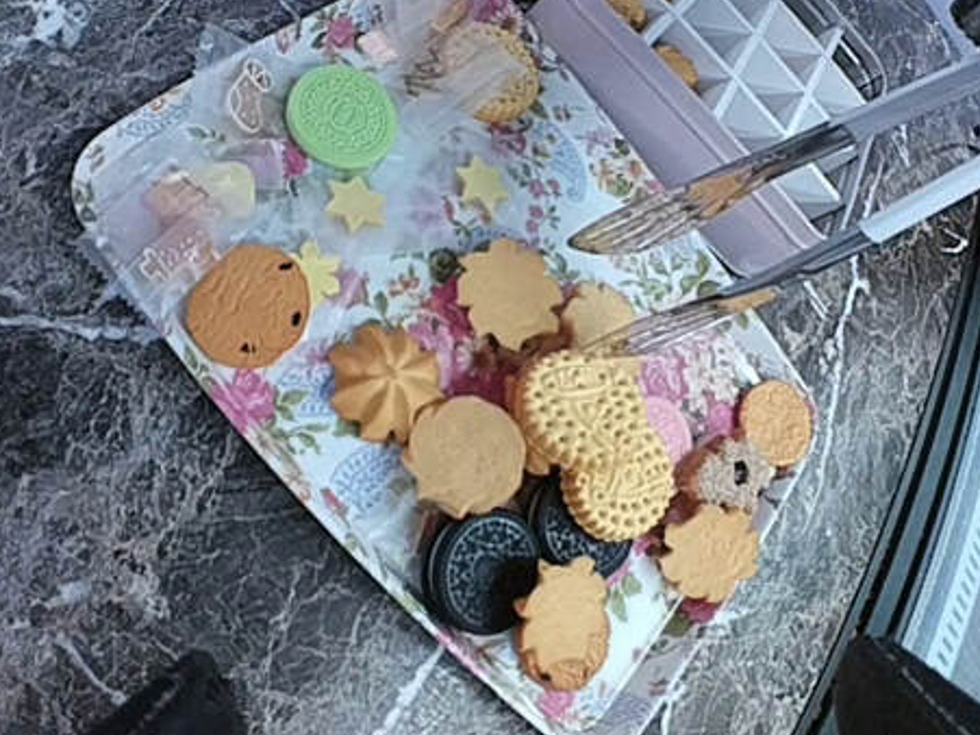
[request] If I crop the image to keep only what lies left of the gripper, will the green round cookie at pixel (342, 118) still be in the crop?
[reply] yes
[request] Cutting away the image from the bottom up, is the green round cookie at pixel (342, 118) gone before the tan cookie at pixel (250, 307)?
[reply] no
